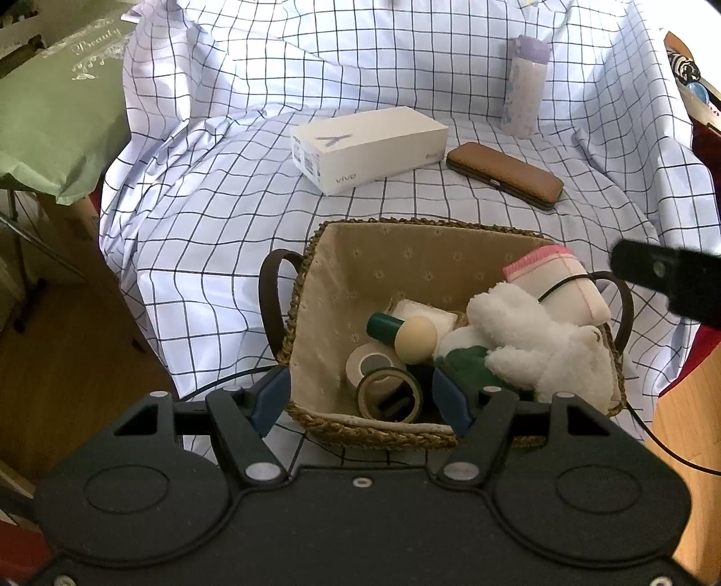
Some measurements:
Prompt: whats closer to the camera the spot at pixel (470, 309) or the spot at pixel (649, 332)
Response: spot at pixel (470, 309)

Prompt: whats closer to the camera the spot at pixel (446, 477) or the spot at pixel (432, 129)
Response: spot at pixel (446, 477)

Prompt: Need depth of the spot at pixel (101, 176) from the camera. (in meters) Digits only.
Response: 0.301

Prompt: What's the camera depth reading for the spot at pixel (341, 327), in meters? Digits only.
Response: 0.280

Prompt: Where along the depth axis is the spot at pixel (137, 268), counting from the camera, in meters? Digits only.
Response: 0.312

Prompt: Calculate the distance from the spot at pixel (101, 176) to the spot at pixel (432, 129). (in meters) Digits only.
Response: 0.417

